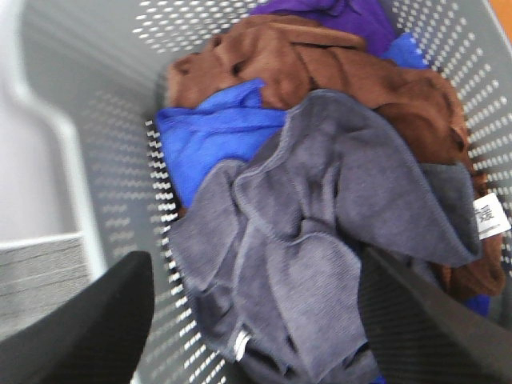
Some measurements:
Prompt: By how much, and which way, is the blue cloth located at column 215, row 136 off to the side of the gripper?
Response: left 3.0cm

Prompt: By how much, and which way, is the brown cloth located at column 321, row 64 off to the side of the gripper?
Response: right 5.8cm

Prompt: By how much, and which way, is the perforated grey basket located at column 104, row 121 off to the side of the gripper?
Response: left 11.4cm

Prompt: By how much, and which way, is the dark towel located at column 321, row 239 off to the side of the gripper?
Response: right 5.0cm

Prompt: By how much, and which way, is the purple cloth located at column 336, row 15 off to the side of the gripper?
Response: right 7.9cm

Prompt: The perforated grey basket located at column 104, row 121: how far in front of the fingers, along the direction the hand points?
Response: roughly 20.3cm

